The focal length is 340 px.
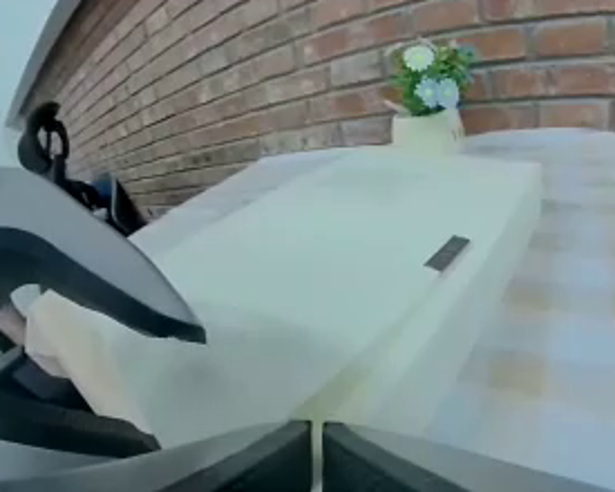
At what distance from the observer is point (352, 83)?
0.615 m

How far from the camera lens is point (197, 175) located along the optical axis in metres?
1.064

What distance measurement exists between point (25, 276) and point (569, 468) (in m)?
0.240

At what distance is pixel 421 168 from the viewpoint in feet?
0.965

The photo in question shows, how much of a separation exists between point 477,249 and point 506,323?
0.062 metres

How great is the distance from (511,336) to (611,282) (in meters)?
0.095

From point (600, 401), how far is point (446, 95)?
0.382 m

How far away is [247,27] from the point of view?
67.6cm

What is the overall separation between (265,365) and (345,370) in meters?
0.035

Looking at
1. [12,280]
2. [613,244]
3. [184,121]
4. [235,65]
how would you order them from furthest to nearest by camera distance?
[184,121] → [235,65] → [613,244] → [12,280]

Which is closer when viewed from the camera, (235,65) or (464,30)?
(464,30)

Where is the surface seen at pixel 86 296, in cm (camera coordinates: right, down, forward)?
(-7.9, 1.7, 11.0)

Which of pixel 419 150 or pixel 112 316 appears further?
pixel 419 150

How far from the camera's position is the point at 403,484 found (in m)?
0.068

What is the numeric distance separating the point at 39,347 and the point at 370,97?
777mm

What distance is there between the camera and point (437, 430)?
0.510 ft

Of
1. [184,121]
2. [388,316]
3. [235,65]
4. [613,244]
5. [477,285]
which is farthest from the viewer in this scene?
[184,121]

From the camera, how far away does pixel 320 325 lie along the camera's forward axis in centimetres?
15.3

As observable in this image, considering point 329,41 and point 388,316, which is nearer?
point 388,316

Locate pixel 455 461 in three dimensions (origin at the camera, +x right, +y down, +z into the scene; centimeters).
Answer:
(3.9, 5.8, 7.7)

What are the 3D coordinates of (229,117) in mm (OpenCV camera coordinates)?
(-205, -335, 849)

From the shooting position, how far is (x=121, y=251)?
0.117 meters

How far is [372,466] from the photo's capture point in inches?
3.06
